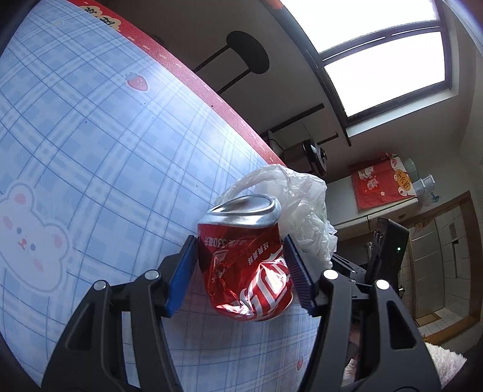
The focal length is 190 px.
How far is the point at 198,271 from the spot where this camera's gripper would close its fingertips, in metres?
0.049

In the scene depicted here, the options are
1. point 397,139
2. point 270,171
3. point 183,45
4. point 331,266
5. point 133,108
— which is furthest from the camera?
point 397,139

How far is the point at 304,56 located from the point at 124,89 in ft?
3.304

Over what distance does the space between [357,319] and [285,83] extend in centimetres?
113.9

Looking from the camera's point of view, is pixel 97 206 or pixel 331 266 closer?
pixel 97 206

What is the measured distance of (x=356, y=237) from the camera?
1694mm

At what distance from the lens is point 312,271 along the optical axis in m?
0.080

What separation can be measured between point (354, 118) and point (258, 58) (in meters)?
1.110

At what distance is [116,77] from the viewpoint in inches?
4.88

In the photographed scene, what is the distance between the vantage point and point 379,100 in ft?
3.614

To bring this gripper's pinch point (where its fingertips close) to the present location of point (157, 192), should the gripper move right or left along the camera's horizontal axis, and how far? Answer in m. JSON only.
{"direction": "left", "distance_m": 0.067}

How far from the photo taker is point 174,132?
170 millimetres

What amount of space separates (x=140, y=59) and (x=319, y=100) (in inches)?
46.33

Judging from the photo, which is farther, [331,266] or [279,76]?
[279,76]

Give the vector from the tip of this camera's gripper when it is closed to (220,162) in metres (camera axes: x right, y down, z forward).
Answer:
(-0.025, -0.071, 0.084)

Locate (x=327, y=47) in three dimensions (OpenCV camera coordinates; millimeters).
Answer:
(532, -920, 796)

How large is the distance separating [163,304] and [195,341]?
9.0cm

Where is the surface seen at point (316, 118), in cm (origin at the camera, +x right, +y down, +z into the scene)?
(53.4, -53.6, 116.9)

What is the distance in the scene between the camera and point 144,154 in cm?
13.7

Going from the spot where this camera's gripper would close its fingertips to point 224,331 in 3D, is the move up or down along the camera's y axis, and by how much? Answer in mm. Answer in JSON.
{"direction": "down", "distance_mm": 94}

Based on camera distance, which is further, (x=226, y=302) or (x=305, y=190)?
(x=305, y=190)

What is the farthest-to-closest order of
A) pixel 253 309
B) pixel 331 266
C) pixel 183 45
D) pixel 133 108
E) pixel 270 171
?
pixel 183 45 → pixel 331 266 → pixel 270 171 → pixel 133 108 → pixel 253 309

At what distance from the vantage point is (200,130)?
20.3cm

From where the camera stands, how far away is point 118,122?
12.1cm

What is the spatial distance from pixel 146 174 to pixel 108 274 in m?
0.082

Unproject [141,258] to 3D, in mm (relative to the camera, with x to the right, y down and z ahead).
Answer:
(-70, 45, 109)

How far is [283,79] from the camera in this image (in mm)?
918
